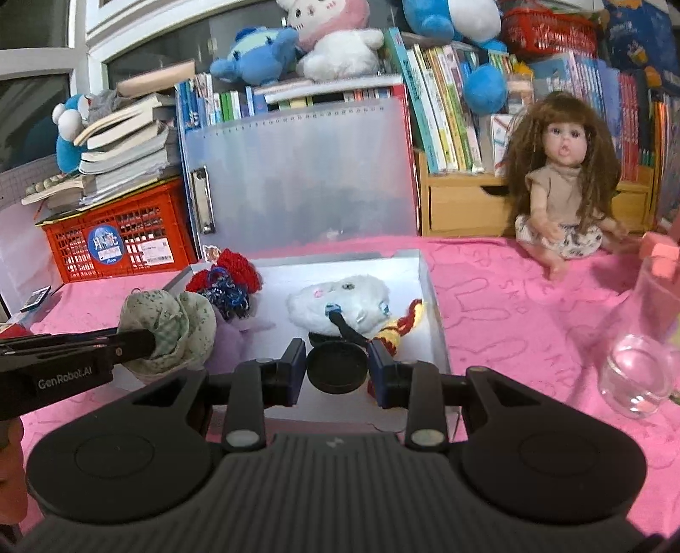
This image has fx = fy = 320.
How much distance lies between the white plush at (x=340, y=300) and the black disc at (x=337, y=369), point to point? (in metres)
About 0.119 metres apart.
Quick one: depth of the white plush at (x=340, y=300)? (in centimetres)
Roughly 25.2 centimetres from the viewpoint.
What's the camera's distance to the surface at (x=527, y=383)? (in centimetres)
19.5 centimetres or so.
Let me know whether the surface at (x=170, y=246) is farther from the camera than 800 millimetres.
nope
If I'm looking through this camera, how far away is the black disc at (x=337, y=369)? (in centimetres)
I'd estimate 13.5 centimetres.
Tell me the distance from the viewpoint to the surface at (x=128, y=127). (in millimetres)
It's roughly 370 millimetres from the lens.
